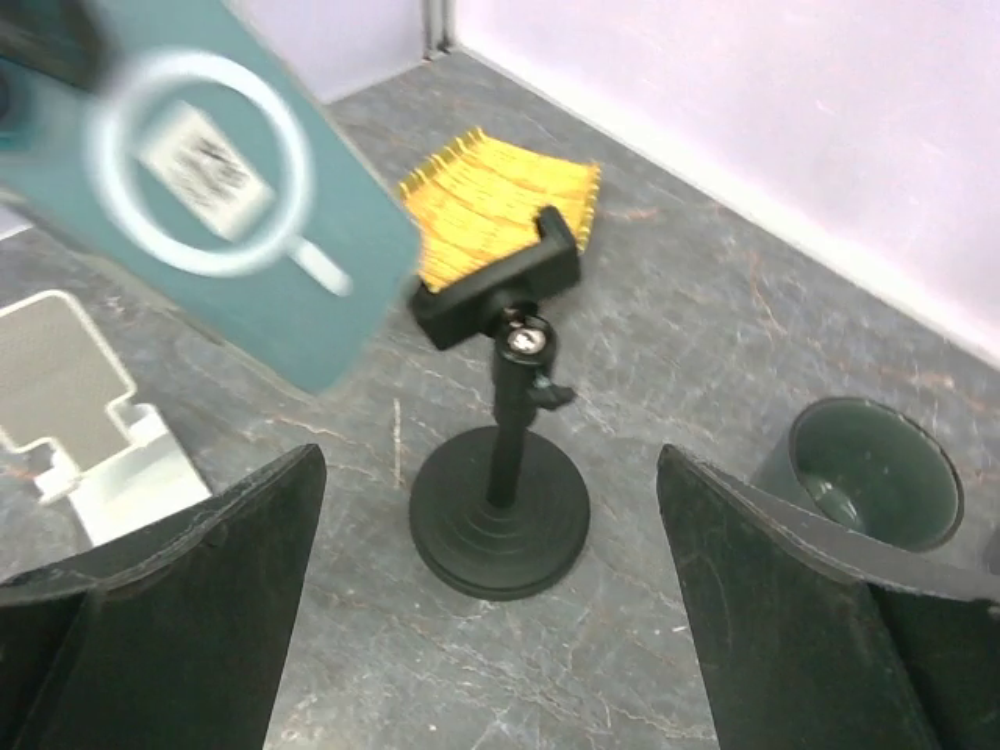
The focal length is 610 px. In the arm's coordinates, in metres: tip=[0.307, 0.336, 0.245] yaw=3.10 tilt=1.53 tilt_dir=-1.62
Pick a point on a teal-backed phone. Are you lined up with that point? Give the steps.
Teal-backed phone: pixel (196, 172)
Where the gripper would land if it went straight down: (468, 676)
Error right in the picture ~ -0.079 m
Error up in the picture ~ 0.065 m
Picture right, in the arm's axes = (cos(yaw), sin(yaw)) = (cos(3.10), sin(3.10)) = (-0.999, 0.042)
Picture up, in the arm's axes = (-sin(yaw), cos(yaw)) = (-0.042, -0.999)
Move = error right * picture right + error up * picture up = -0.079 * (-0.999, 0.042) + 0.065 * (-0.042, -0.999) = (0.076, -0.068) m
Goal = tip + move = (0.307, 0.336) + (0.076, -0.068) = (0.383, 0.268) m
Distance to move = sqrt(0.076**2 + (-0.068)**2) = 0.102 m
Lined up (within 0.02 m)? 0.102 >= 0.02, so no
